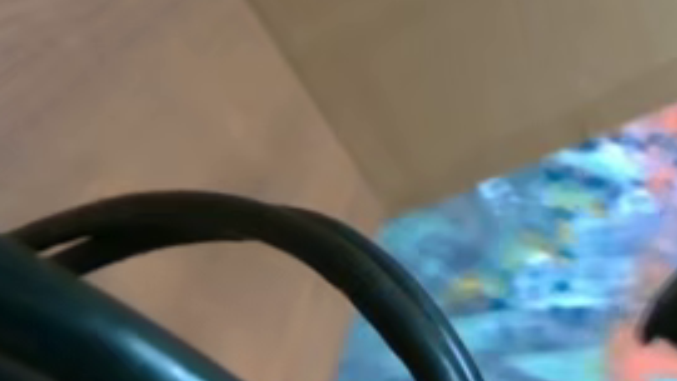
- Depth estimate for the surface at (279, 339), please. Reply in plain English.
- 64.8 centimeters.
- I'd like the distance from the camera to the surface at (470, 309). Reply in plain English.
- 96.8 centimeters from the camera.
- The surface at (6, 53) — depth? Reply in plain English.
- 53.0 centimeters, roughly.
- Depth to the surface at (13, 116), please. Reply in plain English.
- Somewhere near 51.7 centimeters.
